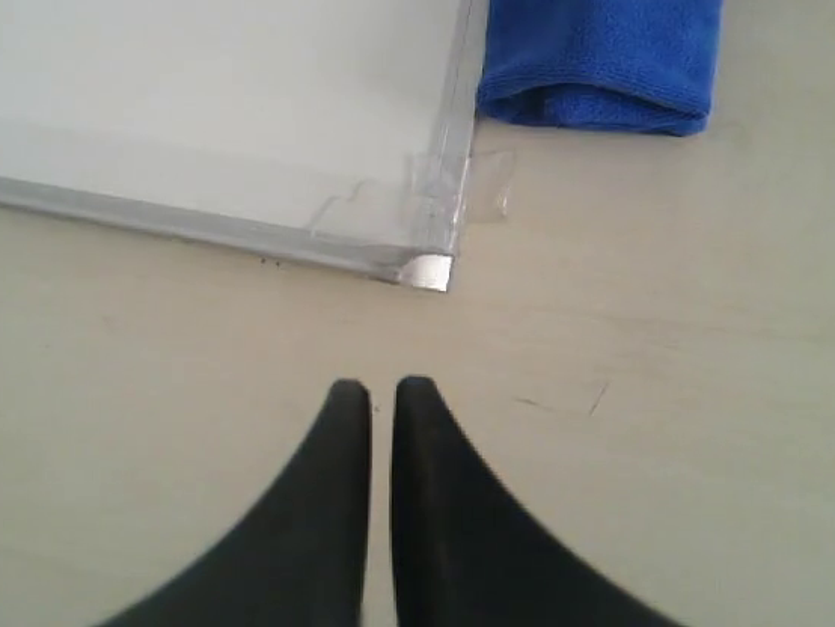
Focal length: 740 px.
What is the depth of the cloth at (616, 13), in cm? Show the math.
True size: about 8.0 cm
Edges: (490, 3), (719, 22)
Size in the image = sqrt((719 - 490)^2 + (22 - 3)^2) = 230 px
Distance from the camera = focal length * true size / size in the image = 740 * 8.0 / 230 = 25.7 cm
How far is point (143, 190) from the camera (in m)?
0.333
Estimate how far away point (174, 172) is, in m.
0.331
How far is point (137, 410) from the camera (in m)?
0.325
